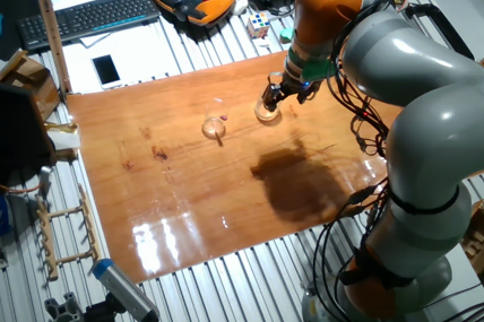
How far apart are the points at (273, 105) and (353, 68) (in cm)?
42.8
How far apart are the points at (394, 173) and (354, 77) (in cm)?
20.3
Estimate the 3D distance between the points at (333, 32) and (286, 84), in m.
0.239
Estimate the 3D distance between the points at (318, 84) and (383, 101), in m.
0.419
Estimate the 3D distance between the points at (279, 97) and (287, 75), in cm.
7.9
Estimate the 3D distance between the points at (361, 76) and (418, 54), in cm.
9.5
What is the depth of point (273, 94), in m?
1.243
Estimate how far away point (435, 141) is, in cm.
69.6
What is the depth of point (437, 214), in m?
0.792
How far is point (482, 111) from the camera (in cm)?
70.2
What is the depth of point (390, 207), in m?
0.879
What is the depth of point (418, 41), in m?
0.820
